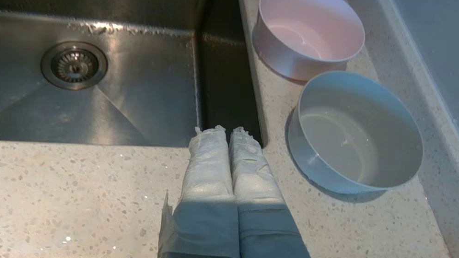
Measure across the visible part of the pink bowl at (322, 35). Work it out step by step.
Real size ≈ 12.2 cm
Edge pixels: (252, 35), (365, 35)
Apparent size = 365 − 252 = 113 px
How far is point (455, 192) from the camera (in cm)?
26.6
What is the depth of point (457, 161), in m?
0.269
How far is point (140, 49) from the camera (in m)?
0.602
